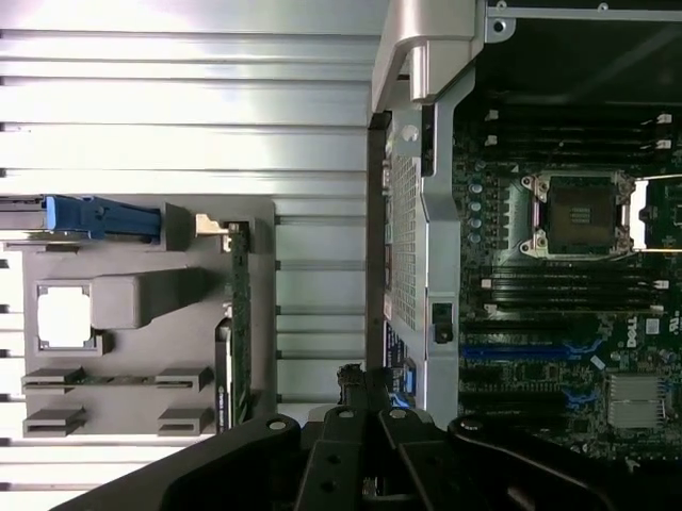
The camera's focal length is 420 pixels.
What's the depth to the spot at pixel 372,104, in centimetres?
Around 31.0 cm.

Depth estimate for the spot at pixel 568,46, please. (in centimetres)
Around 23.5 cm.

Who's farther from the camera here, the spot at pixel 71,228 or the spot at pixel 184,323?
The spot at pixel 184,323.

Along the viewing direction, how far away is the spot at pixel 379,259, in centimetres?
Around 35.4 cm.

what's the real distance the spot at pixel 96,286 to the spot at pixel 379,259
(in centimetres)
Around 21.0 cm.

